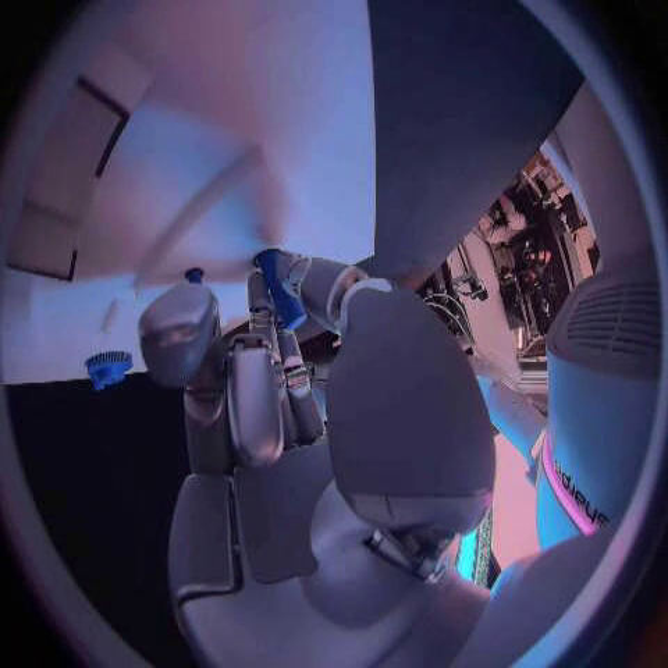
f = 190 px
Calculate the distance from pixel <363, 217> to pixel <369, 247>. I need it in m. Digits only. 0.057
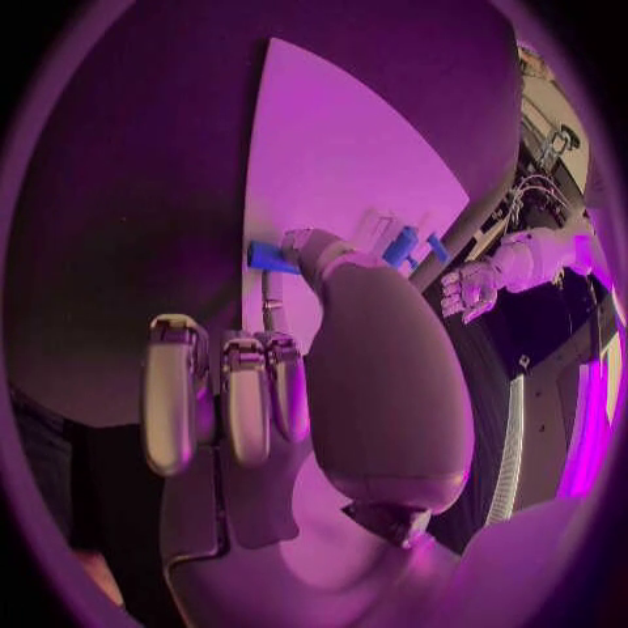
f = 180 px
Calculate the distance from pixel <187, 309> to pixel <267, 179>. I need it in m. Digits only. 0.103
